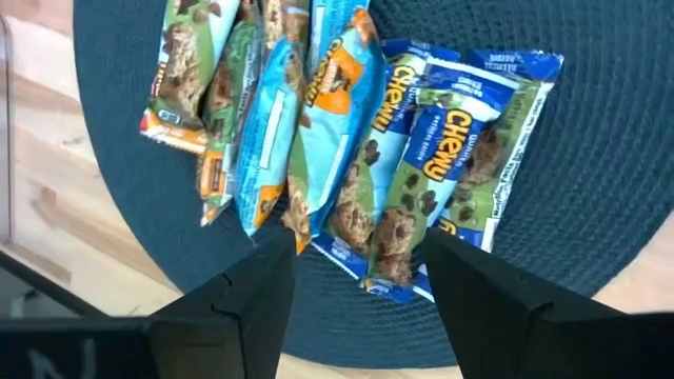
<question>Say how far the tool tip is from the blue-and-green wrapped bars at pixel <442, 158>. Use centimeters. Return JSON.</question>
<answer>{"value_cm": 7.1}</answer>
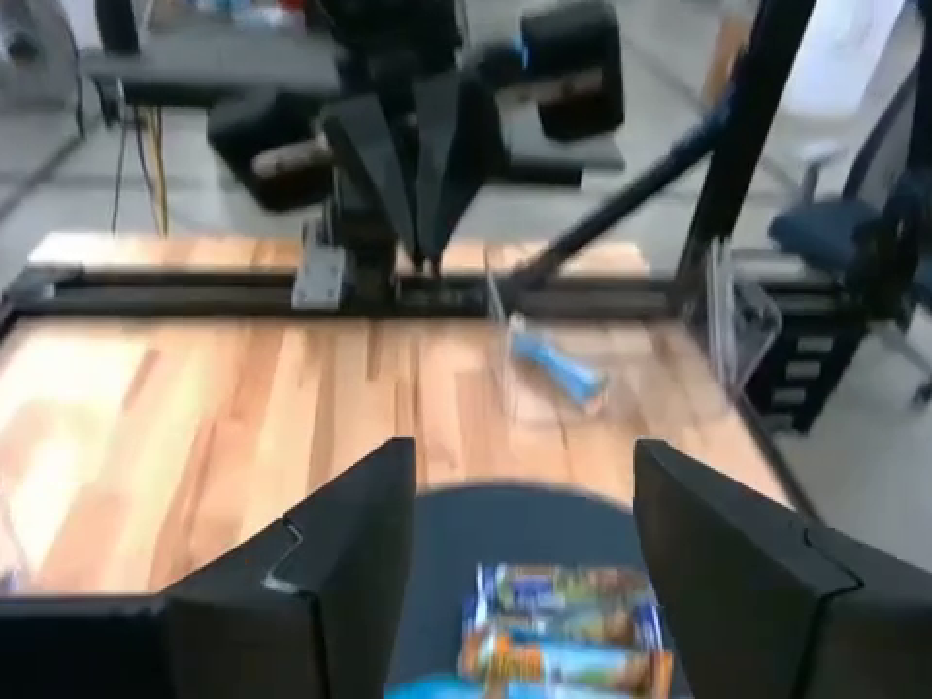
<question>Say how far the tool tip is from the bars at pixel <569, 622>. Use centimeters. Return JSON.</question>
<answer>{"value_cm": 34.0}</answer>
